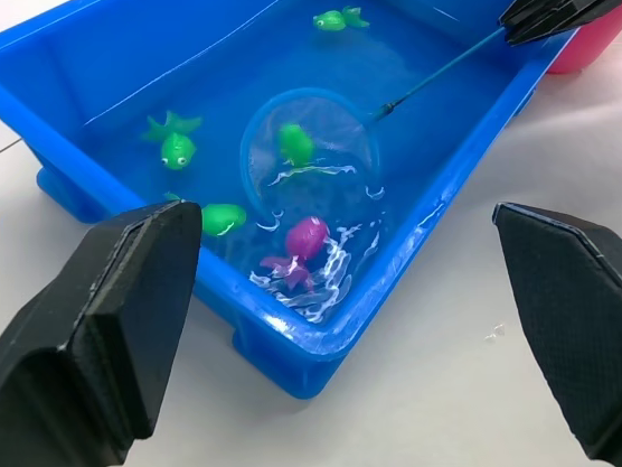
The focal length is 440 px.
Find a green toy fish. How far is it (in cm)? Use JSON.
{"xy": [333, 20], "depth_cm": 30.6}
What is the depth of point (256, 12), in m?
0.30
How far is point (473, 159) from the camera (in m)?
0.19
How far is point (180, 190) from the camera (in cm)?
23.3
